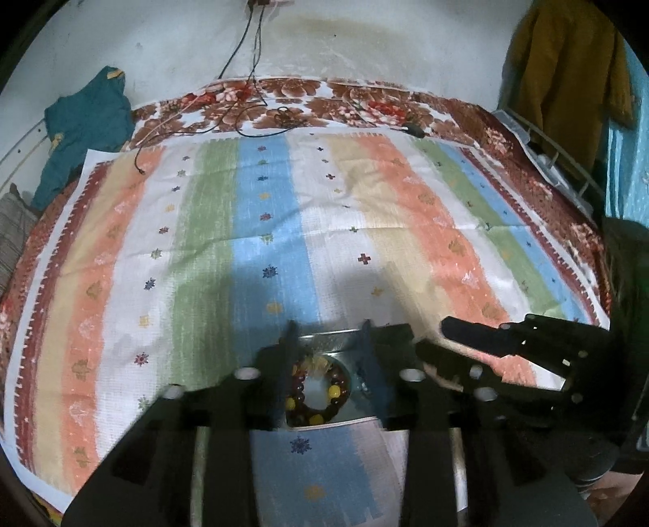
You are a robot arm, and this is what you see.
The spot at pixel (x=357, y=67) further away than the spot at pixel (x=346, y=253)? Answer: yes
I'm trying to tell which is farther from the camera, the spot at pixel (x=331, y=128) or the spot at pixel (x=451, y=93). Answer in a sentence. Answer: I'd go with the spot at pixel (x=451, y=93).
Seen from the camera, which is farther off, the spot at pixel (x=243, y=67) or the spot at pixel (x=479, y=226)? Answer in a sentence. Answer: The spot at pixel (x=243, y=67), it's more distant.
What's the range from the camera to the spot at pixel (x=217, y=179) (cm)? Answer in a sentence. Answer: It's about 44.7 cm away.
Give me the direct distance from the spot at pixel (x=357, y=67) to the spot at pixel (x=451, y=93). Report lengths in cm. Tell me briefly. Answer: ~47.2 cm
